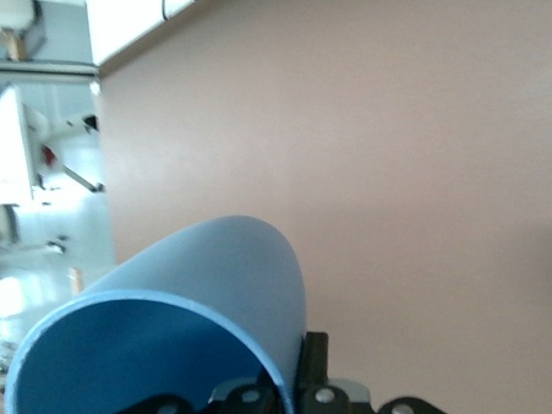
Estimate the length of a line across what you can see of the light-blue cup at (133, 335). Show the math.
Physical span: about 7.0 cm
Edge pixels: (35, 326), (298, 351)
Span in the image = sqrt((298 - 35)^2 + (351 - 326)^2) = 264 px
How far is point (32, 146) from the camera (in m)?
2.127
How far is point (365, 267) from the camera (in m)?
0.559
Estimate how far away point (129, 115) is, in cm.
105.0
